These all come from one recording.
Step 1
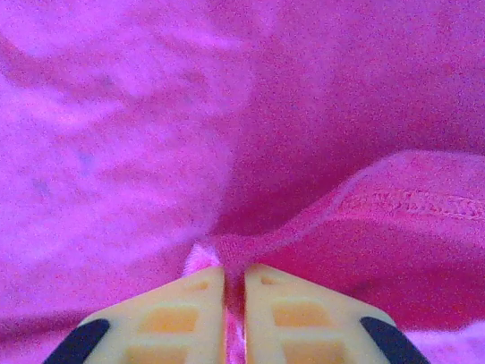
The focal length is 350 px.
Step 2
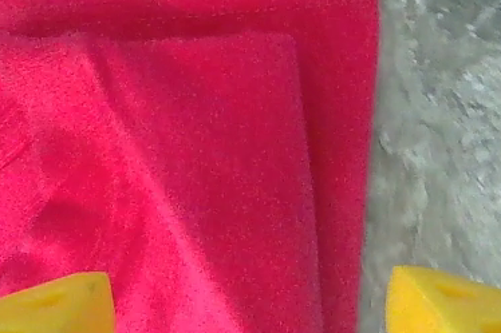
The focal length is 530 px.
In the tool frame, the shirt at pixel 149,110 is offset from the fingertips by 2.4 cm to the left, 1.4 cm up and 4.6 cm forward.
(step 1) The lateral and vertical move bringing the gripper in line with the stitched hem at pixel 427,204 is 7.0 cm to the right and 0.0 cm up.
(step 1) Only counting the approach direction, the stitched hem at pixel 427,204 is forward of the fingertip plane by 3.6 cm.
